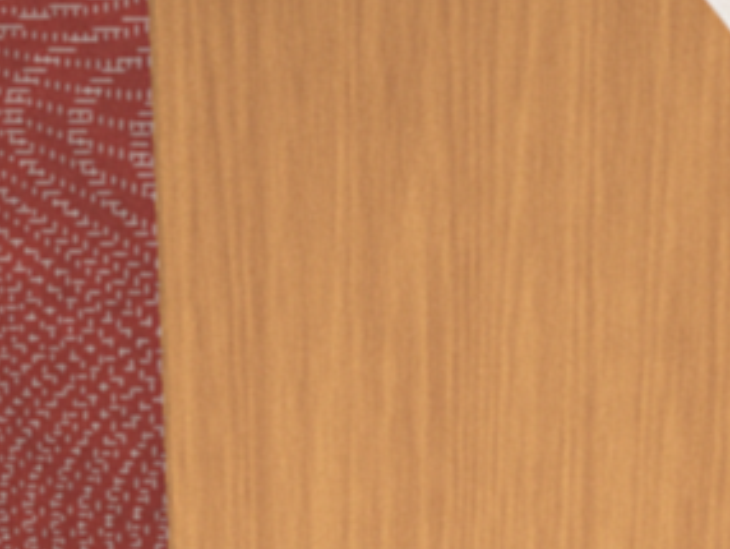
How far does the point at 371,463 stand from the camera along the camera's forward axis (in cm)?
23.4

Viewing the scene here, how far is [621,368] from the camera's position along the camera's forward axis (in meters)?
0.22

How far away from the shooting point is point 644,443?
226mm

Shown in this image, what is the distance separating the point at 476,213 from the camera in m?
0.22

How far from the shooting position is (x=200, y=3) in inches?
8.42
